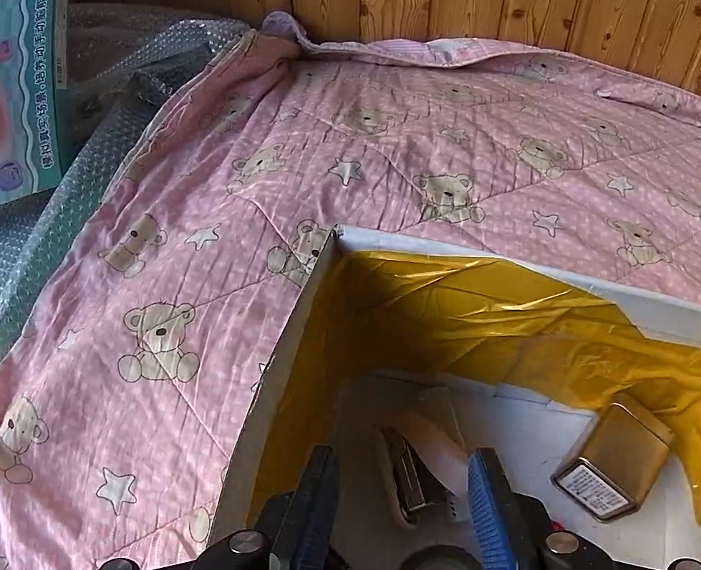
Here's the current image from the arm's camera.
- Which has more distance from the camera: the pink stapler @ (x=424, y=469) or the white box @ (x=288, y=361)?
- the pink stapler
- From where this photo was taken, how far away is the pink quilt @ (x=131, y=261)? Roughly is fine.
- 13 in
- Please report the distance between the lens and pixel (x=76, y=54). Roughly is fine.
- 16 in
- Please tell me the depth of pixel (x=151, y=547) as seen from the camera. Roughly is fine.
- 8 in
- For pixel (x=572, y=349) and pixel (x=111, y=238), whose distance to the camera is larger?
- pixel (x=111, y=238)
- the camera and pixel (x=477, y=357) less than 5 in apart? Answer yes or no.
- no
